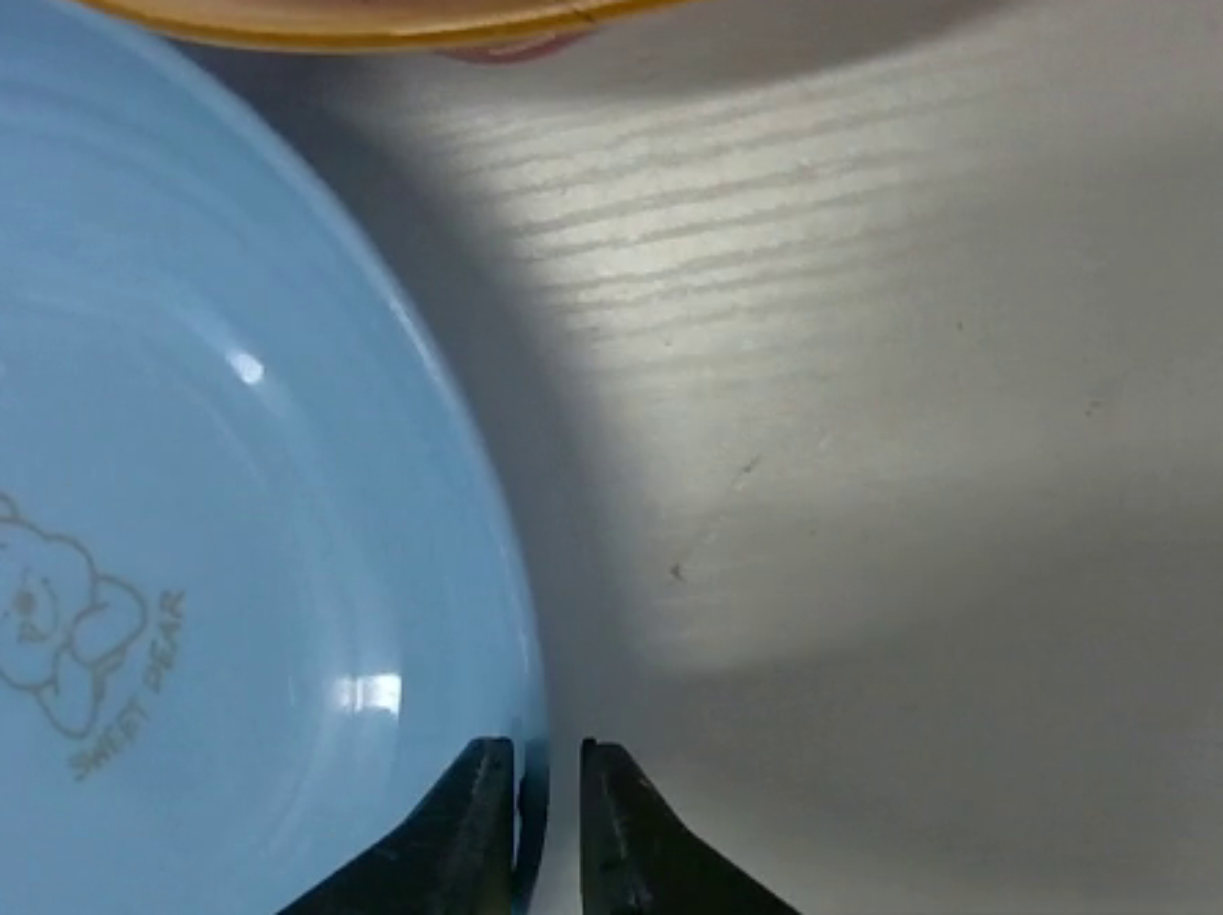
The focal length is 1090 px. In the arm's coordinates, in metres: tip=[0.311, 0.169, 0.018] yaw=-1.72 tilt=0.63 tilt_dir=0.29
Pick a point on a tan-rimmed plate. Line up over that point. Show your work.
Tan-rimmed plate: pixel (540, 1)
Spot straight below the gripper: (563, 742)
Error right in the image ≈ 0.008 m (measured parallel to the ground, though from here the point appears left of the landing spot)
Error up in the image ≈ 0.088 m
Image right, in the arm's axes = (cos(yaw), sin(yaw)) = (cos(-1.72), sin(-1.72)) = (-0.149, -0.989)
Image up, in the arm's axes = (-sin(yaw), cos(yaw)) = (0.989, -0.149)
Move = error right × image right + error up × image up = 0.008 × (-0.149, -0.989) + 0.088 × (0.989, -0.149) = (0.086, -0.021) m
New position = tip + move = (0.311, 0.169) + (0.086, -0.021) = (0.397, 0.148) m
Length of the move = √(0.086² + (-0.021)²) = 0.089 m
Lined up to begin with (within 0.02 m)? 0.089 ≥ 0.02, so no
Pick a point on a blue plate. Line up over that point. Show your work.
Blue plate: pixel (100, 578)
Spot straight below the gripper: (563, 742)
Error right in the image ≈ -0.074 m
Error up in the image ≈ 0.021 m
Image right, in the arm's axes = (cos(yaw), sin(yaw)) = (cos(-1.72), sin(-1.72)) = (-0.149, -0.989)
Image up, in the arm's axes = (-sin(yaw), cos(yaw)) = (0.989, -0.149)
Move = error right × image right + error up × image up = -0.074 × (-0.149, -0.989) + 0.021 × (0.989, -0.149) = (0.032, 0.070) m
New position = tip + move = (0.311, 0.169) + (0.032, 0.070) = (0.343, 0.239) m
Length of the move = √(0.032² + 0.070²) = 0.077 m
Lined up to begin with (within 0.02 m)? 0.077 ≥ 0.02, so no
